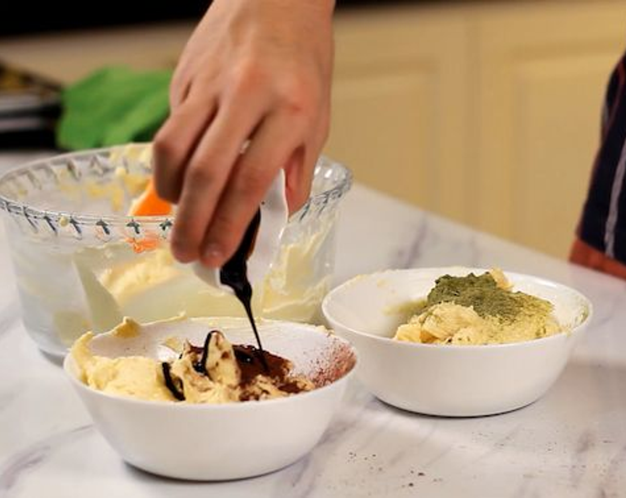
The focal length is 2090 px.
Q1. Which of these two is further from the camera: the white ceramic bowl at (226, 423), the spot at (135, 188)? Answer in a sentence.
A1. It's the spot at (135, 188).

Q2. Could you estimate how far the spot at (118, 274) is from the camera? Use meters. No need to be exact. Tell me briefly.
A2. Close to 1.4 metres.

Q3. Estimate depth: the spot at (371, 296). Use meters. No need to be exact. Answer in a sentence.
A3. The spot at (371, 296) sits about 1.4 metres away.

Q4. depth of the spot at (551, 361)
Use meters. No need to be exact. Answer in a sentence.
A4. The spot at (551, 361) sits about 1.3 metres away.

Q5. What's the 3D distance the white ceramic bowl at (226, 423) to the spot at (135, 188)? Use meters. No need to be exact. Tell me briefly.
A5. 0.5 metres

